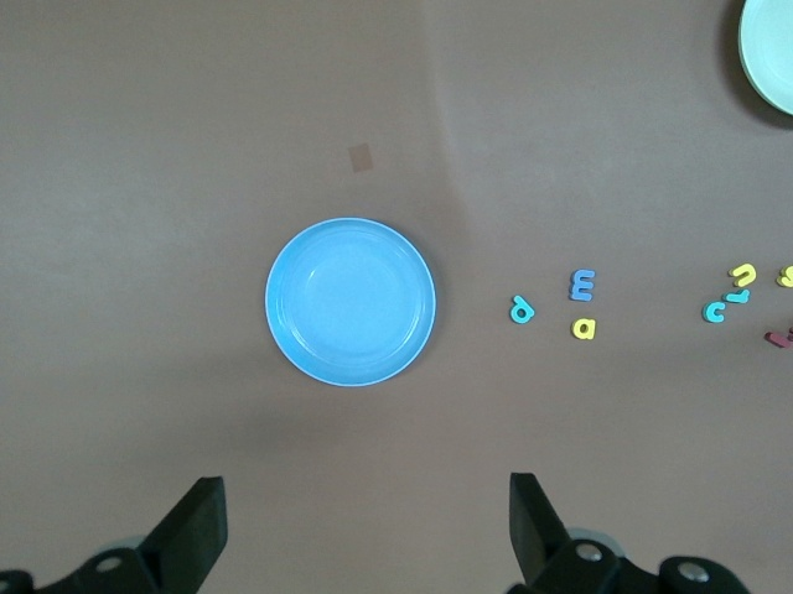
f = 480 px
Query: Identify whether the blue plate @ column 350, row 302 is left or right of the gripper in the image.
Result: Left
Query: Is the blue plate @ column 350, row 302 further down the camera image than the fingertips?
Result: No
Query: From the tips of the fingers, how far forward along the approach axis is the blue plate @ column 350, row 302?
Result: 41.5 centimeters
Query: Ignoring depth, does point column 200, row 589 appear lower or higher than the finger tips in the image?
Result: Lower
